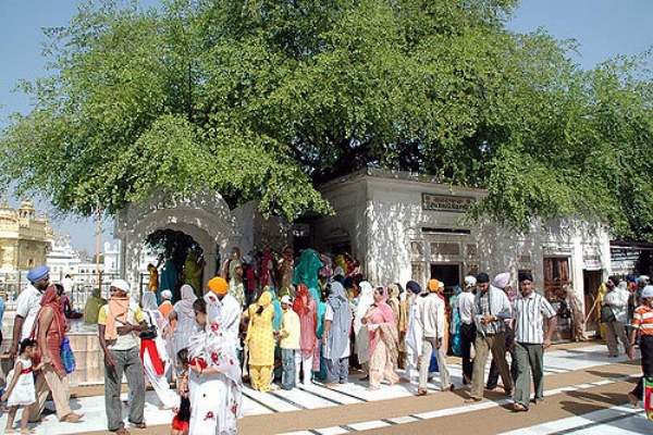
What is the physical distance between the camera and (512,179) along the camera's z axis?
35.4 ft

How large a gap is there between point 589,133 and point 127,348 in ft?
34.2

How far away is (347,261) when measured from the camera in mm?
11664

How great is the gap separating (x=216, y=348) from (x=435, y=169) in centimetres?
901

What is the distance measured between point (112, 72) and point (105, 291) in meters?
5.74

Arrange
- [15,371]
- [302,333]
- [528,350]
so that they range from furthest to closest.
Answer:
[302,333]
[528,350]
[15,371]

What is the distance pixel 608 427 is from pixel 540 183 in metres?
6.04

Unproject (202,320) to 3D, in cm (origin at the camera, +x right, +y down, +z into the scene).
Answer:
(-112, 94, 471)

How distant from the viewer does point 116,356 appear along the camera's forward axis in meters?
5.91

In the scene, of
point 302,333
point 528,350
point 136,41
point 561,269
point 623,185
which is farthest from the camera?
point 561,269

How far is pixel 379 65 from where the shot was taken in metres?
9.57

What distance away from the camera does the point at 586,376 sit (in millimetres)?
9023

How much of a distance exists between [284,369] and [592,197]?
7.94m

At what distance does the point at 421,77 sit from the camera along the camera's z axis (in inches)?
396

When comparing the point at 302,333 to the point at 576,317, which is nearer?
the point at 302,333

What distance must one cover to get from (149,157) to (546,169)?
848 cm

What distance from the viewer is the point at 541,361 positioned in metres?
7.07

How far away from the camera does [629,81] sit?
40.4 feet

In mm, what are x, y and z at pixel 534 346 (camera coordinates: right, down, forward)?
(2810, 1739, 6984)

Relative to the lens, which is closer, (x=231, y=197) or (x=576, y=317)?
(x=231, y=197)

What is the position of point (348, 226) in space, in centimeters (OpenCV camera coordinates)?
(54, 23, 1263)

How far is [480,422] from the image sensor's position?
6.23 metres

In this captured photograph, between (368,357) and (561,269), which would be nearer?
(368,357)
